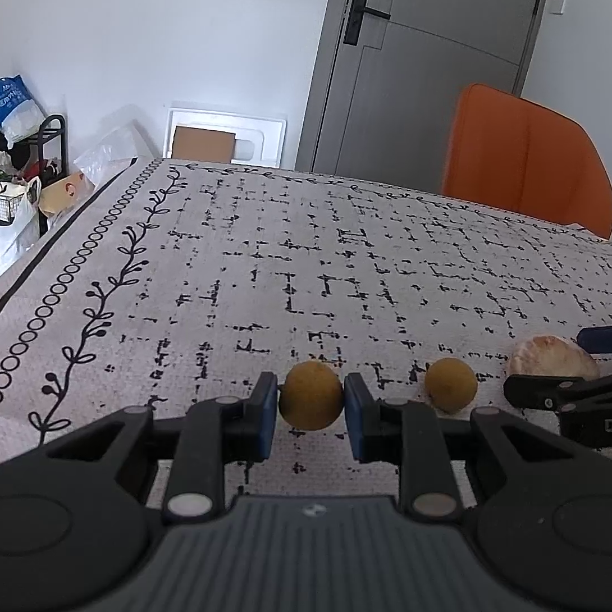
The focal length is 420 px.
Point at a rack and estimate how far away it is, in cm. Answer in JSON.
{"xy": [47, 133], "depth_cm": 132.4}
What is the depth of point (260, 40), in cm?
135.3
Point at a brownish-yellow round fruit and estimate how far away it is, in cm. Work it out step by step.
Pixel: (312, 401)
Edge pixels: (311, 360), (311, 430)
Size in the image = 430 - 360 = 70 px
Physical size ≈ 2.4 cm
Distance = focal length × physical size / size in the image = 420 × 2.4 / 70 = 14.4 cm
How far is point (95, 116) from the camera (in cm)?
142.6
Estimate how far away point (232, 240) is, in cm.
29.7
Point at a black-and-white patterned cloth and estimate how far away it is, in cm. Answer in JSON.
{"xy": [191, 280], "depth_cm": 24.5}
